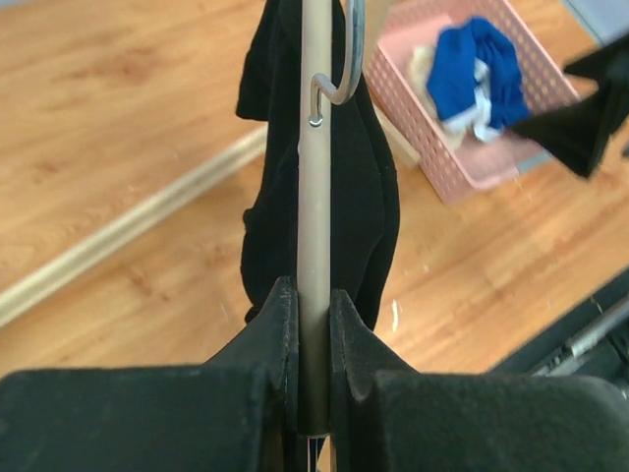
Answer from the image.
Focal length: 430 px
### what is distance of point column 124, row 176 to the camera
Maybe 504 mm.

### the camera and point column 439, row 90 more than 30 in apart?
No

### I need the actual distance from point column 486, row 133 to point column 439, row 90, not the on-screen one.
That's roughly 103 mm.

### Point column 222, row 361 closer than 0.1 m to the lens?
Yes

